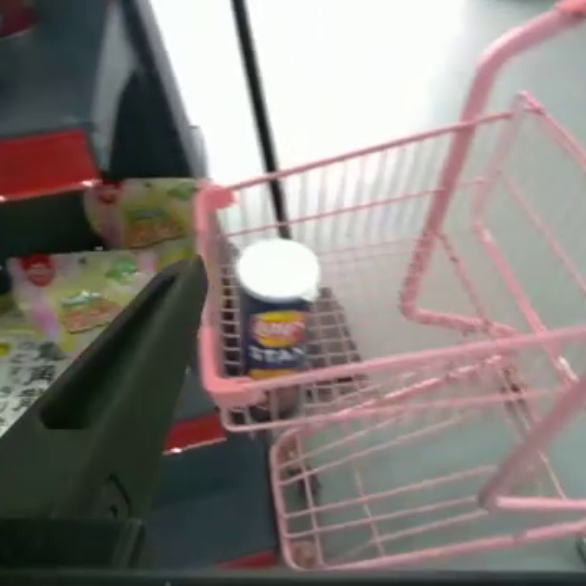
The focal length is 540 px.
Could you figure out which of the lid and the cart is farther away?
Answer: the cart
is the lid thinner than 0.091 m across
Answer: yes
